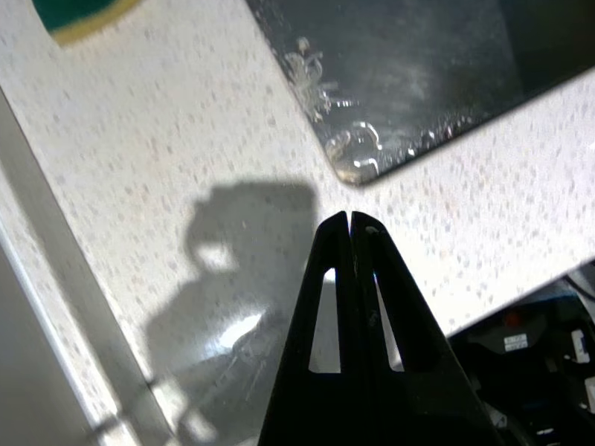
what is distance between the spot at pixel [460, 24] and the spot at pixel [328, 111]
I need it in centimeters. 16.9 centimeters
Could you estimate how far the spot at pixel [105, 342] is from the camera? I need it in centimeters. 25.9 centimeters
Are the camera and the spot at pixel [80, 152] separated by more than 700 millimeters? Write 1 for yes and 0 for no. 0
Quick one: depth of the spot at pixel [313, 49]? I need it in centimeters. 51.4 centimeters
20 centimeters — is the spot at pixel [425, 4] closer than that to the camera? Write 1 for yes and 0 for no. 0
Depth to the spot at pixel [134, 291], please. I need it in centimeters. 28.4 centimeters
